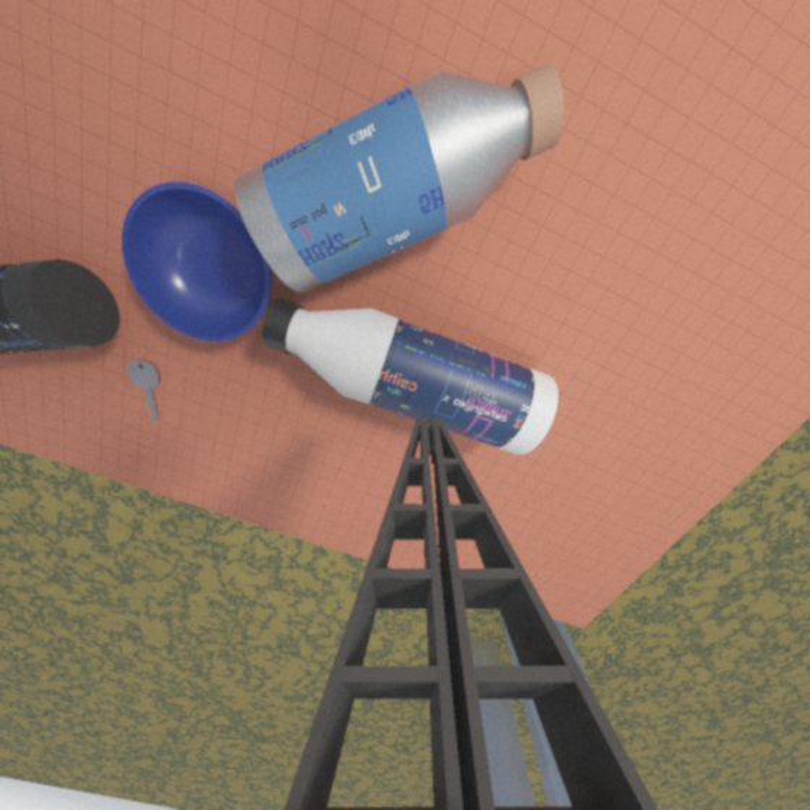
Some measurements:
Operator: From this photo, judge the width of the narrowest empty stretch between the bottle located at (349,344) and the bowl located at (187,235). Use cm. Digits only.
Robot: 0.5
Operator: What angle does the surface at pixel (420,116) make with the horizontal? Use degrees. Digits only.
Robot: 22
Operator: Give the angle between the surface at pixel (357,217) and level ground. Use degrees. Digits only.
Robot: 24
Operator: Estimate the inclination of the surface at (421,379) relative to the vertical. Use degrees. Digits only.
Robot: 78
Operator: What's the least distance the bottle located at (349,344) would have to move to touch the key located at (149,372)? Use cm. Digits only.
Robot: 10.3
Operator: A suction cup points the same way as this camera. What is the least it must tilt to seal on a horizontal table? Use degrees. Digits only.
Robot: 24
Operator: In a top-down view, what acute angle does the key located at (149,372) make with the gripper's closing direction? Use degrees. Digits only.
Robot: 84
